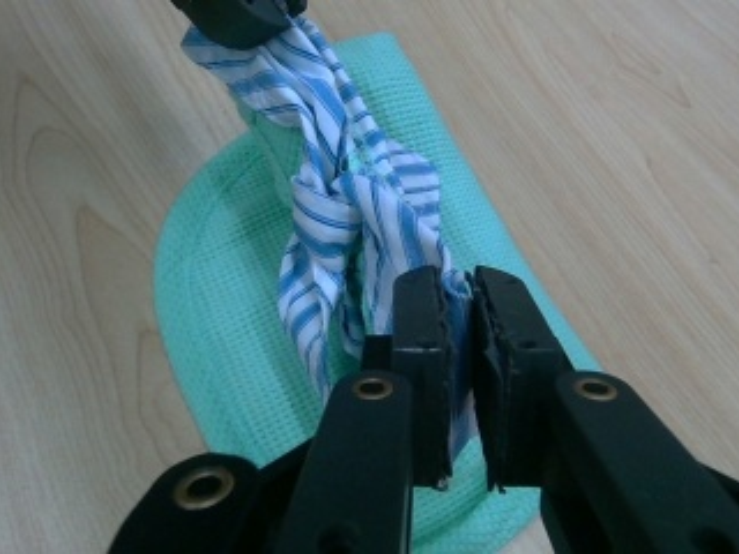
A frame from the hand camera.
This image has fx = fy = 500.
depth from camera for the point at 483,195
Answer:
about 21.0 centimeters
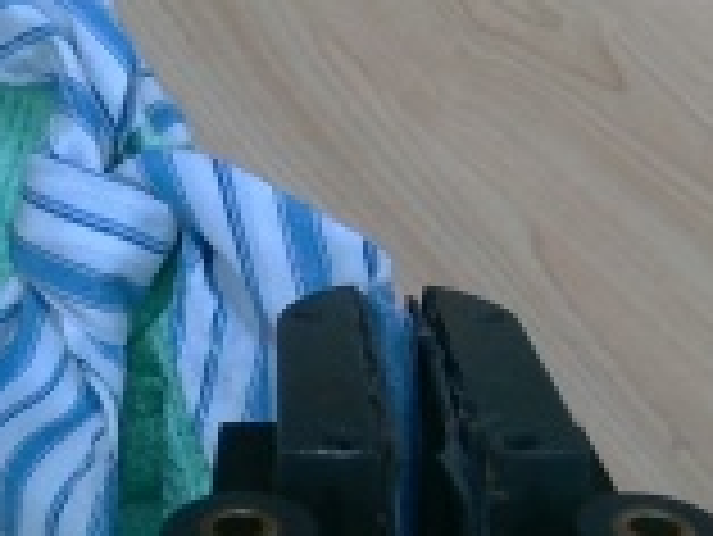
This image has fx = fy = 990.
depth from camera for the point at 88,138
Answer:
about 10.6 centimeters
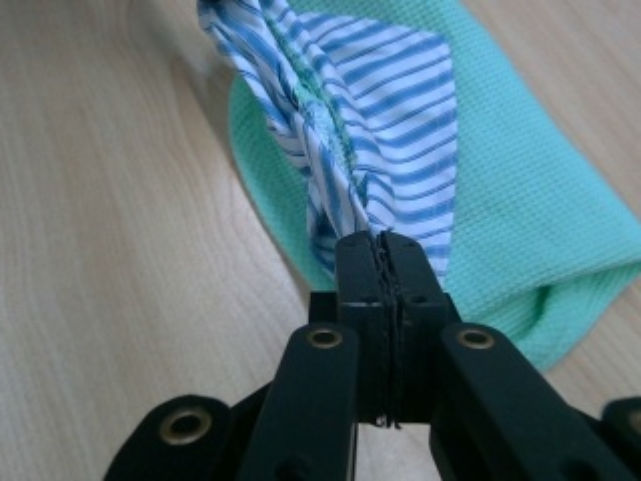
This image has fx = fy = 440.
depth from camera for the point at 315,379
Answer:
about 6.1 centimeters
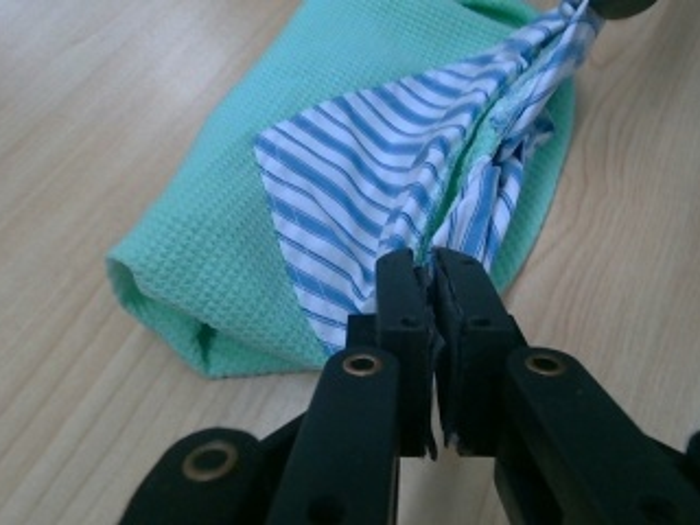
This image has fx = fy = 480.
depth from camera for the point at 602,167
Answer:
about 16.4 centimeters
